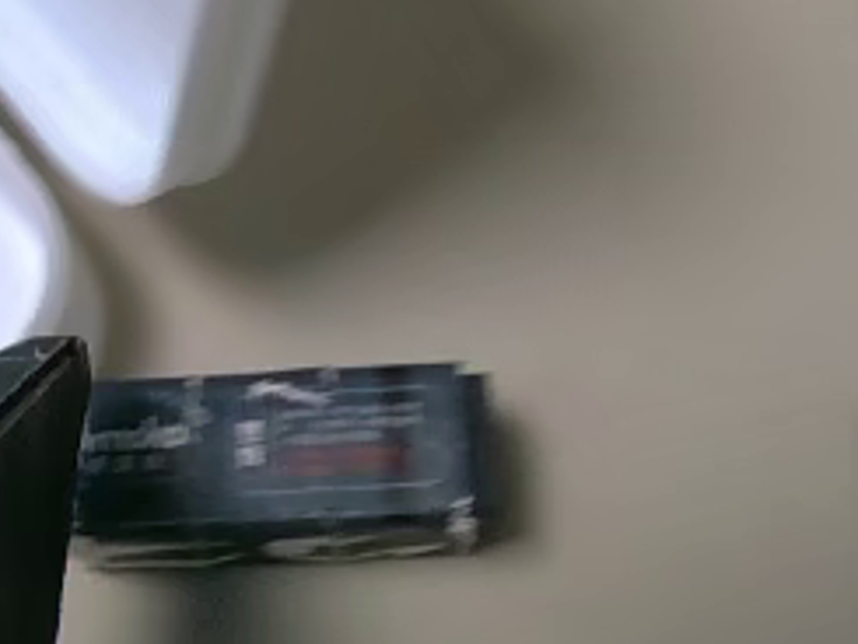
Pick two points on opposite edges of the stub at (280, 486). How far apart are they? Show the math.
True size ~ 1.8 cm
Edge pixels: (276, 373), (284, 562)
Apparent size = sqrt((284 - 276)**2 + (562 - 373)**2) = 189 px
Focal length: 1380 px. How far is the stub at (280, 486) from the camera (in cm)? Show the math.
Distance from the camera = focal length * true size / apparent size = 1380 * 1.8 / 189 = 13.1 cm
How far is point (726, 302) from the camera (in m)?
0.147
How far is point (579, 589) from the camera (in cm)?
13.6
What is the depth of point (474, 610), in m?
0.136
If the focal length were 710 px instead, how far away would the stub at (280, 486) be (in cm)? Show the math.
Distance from the camera = focal length * true size / apparent size = 710 * 1.8 / 189 = 6.8 cm
